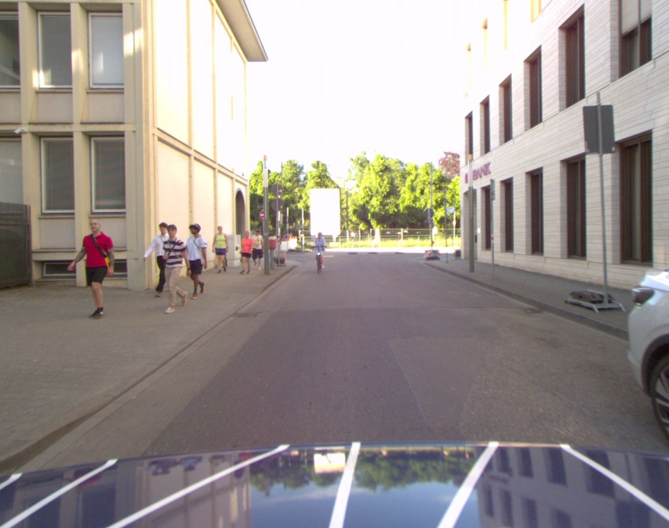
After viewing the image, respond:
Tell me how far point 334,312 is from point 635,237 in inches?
297

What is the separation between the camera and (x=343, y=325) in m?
7.66

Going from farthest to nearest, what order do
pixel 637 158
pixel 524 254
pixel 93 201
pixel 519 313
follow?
pixel 524 254, pixel 93 201, pixel 637 158, pixel 519 313

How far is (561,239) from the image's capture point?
39.6 feet

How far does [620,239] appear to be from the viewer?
9.57 m

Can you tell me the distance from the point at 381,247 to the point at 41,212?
106 ft

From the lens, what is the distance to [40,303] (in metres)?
9.44

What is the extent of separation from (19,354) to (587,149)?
9.58 meters

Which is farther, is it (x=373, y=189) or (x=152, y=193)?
(x=373, y=189)

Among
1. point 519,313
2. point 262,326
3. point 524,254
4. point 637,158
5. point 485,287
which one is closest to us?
point 262,326

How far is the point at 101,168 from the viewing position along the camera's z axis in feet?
49.5

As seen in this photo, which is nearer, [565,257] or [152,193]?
[152,193]

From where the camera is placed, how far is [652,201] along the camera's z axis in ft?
28.8

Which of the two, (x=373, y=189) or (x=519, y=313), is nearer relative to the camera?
(x=519, y=313)

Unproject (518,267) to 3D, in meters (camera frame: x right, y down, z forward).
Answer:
(7.12, 0.10, 15.17)

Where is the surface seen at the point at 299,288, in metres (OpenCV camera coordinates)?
(-1.03, 0.73, 13.05)

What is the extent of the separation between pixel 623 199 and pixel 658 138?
1.90 m

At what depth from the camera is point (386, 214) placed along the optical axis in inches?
1946

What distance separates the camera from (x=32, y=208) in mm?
10951

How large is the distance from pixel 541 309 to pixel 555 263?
16.0ft

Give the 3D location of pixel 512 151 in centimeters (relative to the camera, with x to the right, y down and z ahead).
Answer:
(705, -442, 1532)

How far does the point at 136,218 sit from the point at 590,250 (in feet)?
39.4

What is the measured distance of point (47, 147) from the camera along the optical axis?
11.0 m
